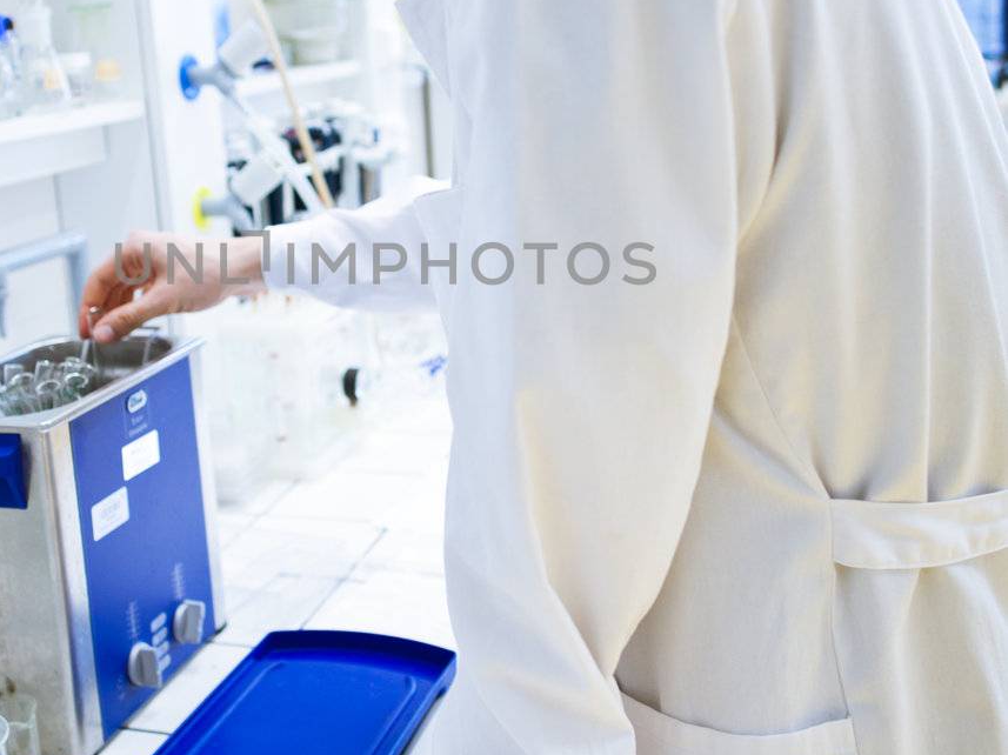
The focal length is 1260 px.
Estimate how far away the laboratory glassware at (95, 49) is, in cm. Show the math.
Edge pixels: (88, 2), (100, 98)
Physical size ≈ 13.3 cm
Size in pixels = √((100 − 88)² + (98 − 2)²) = 97 px
Distance from the camera = focal length × physical size ÷ size in pixels = 1260 × 13.3 ÷ 97 = 172.8 cm
